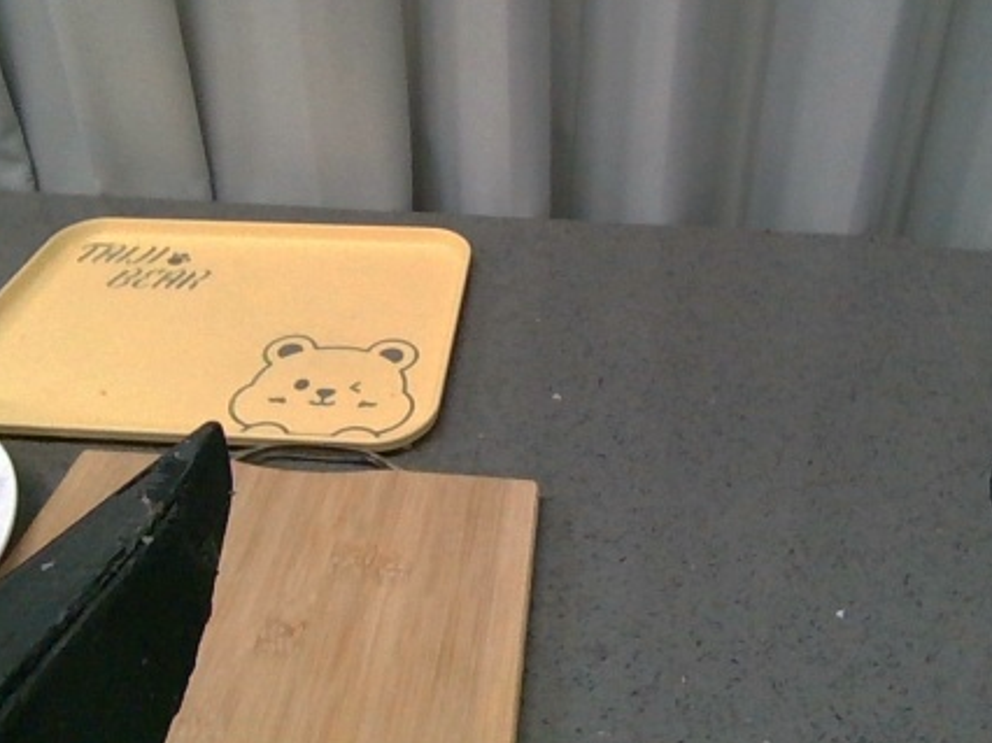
**how much do we shift the wrist sideways to center the fingers on the pale wooden cutting board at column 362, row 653
I need it in inches.**
3 inches to the left

**Please report the up or down distance, in the wrist camera image, between the gripper's pointing line and the pale wooden cutting board. I need it in inches.**
10 inches down

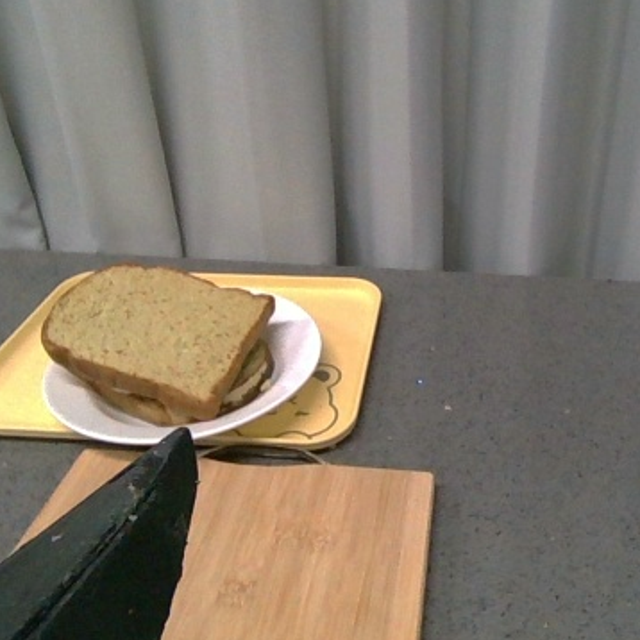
**how much do we shift the wrist sideways to center the fingers on the pale wooden cutting board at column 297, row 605
I need it in inches.**
3 inches to the left

**Please report the up or down distance, in the wrist camera image, between the gripper's pointing line and the pale wooden cutting board. I need it in inches.**
10 inches down

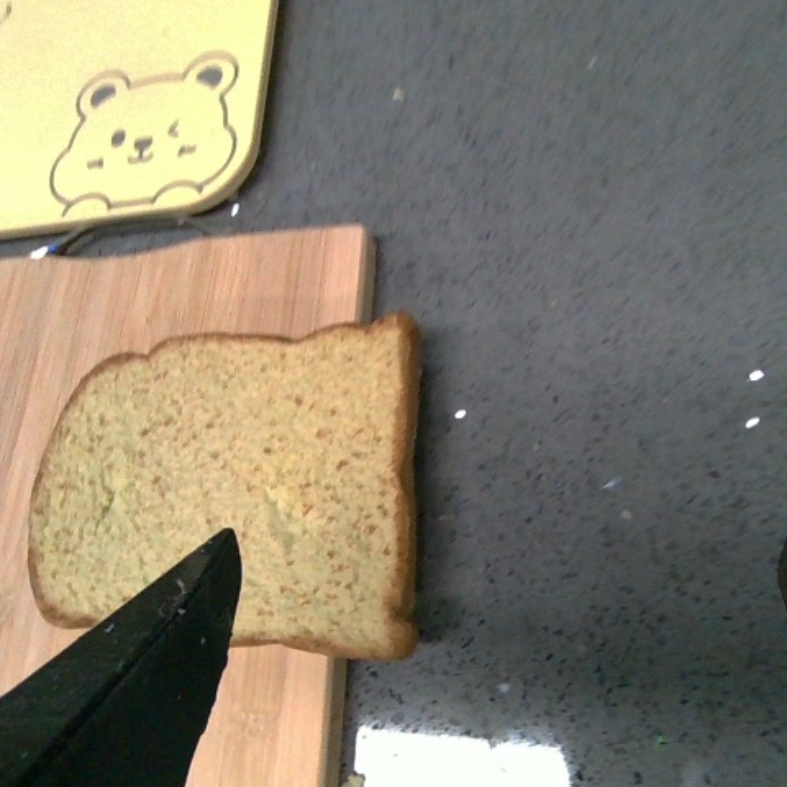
**how much do we shift the wrist sideways to center the fingers on the yellow rectangular bear-printed tray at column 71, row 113
I need it in inches.**
8 inches to the left

**Please report the up or down distance, in the wrist camera image, between the gripper's pointing line and the yellow rectangular bear-printed tray. I need it in inches.**
1 inch up

